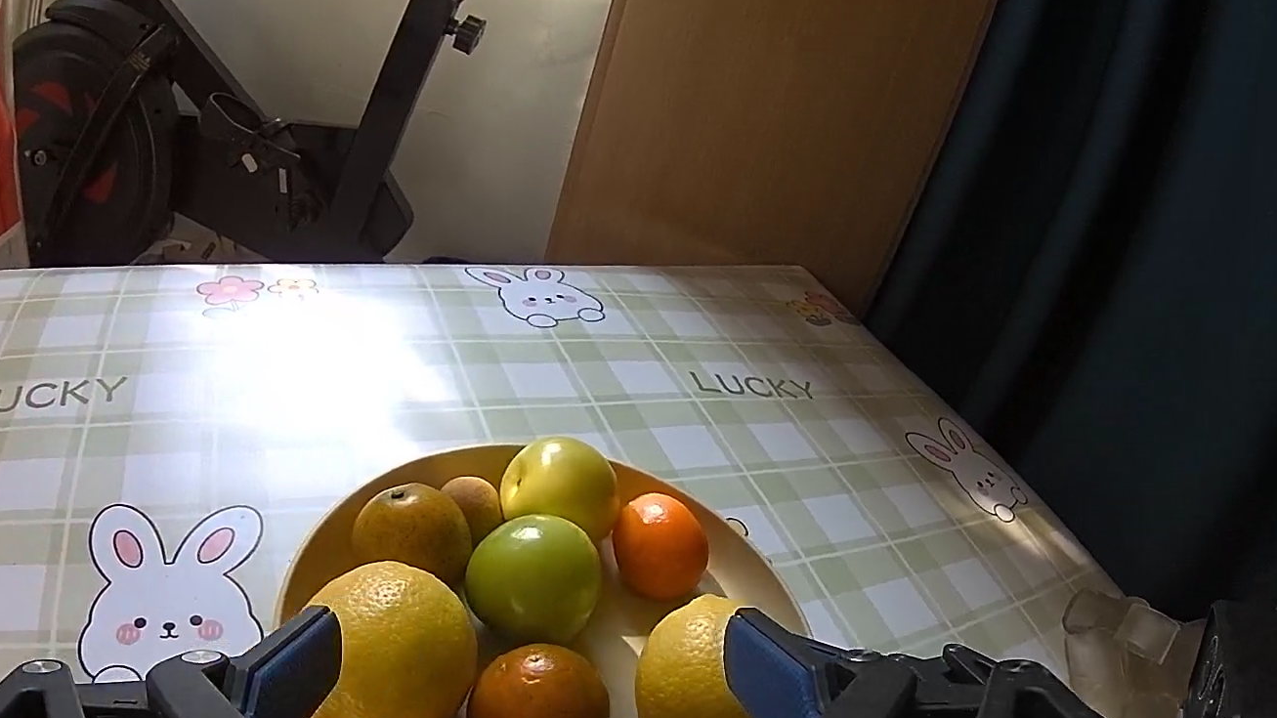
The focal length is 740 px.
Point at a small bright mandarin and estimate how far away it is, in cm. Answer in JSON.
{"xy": [659, 546], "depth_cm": 26.4}
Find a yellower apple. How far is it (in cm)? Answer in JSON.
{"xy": [560, 485], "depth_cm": 26.2}
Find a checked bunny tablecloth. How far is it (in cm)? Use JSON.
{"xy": [8, 471], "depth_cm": 25.6}
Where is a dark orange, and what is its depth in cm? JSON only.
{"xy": [537, 710], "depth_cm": 19.1}
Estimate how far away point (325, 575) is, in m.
0.24
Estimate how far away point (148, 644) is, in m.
0.22
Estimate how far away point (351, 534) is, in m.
0.25
